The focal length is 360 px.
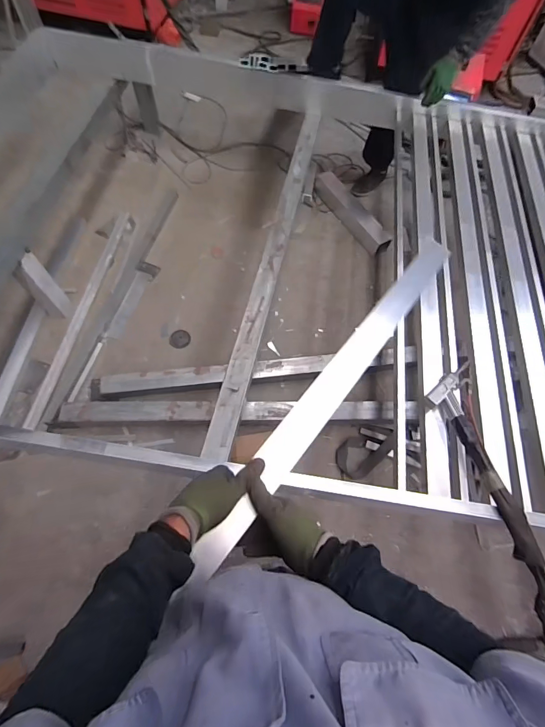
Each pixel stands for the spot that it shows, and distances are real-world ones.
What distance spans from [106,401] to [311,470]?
0.841m

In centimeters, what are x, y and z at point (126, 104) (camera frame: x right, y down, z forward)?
(-80.6, -143.6, 201.8)

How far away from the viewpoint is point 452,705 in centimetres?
23.5

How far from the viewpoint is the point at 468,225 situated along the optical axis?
137.7 cm

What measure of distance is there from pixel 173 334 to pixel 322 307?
73.3 centimetres

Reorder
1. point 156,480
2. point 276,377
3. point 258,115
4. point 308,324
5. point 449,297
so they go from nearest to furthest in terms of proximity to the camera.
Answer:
point 449,297 < point 156,480 < point 276,377 < point 308,324 < point 258,115

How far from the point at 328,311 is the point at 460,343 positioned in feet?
2.535

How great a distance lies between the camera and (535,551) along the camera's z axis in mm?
840

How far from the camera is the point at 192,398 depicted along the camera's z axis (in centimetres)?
154.0

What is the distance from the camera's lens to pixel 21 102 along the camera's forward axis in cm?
169.1

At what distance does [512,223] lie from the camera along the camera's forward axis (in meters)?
1.387

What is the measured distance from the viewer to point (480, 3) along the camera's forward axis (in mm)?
1221

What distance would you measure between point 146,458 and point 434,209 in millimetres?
1377

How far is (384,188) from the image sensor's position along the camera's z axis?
2154 millimetres

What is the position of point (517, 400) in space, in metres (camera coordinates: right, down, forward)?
(0.731, 0.108, 1.064)

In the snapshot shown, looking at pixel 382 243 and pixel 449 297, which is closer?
pixel 449 297

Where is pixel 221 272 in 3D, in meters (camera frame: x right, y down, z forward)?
(-0.253, -0.458, 1.835)

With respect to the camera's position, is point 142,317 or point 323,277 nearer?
point 142,317

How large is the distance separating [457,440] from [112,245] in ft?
5.829

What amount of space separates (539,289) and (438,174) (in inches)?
24.78

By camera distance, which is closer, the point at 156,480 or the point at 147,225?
the point at 156,480

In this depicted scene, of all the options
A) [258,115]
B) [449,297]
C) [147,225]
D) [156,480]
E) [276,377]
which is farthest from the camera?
[258,115]

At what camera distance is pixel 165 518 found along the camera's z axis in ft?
1.588
